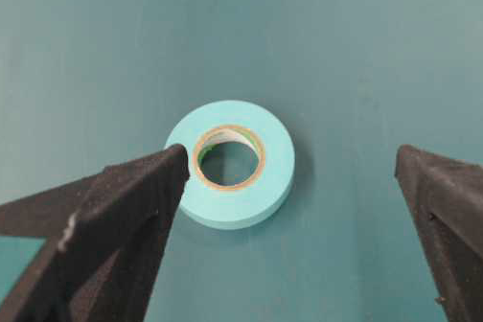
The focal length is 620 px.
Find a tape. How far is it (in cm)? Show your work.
Pixel: (239, 205)
Opposite edges: (219, 102), (248, 225)
Apparent size = sqrt((248 - 219)^2 + (225 - 102)^2) = 126 px
Physical size ≈ 5.4 cm
Depth = focal length * physical size / apparent size = 620 * 5.4 / 126 = 26.6 cm
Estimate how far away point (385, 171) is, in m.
0.262
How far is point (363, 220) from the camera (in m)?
0.253
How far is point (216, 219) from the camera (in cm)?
24.2
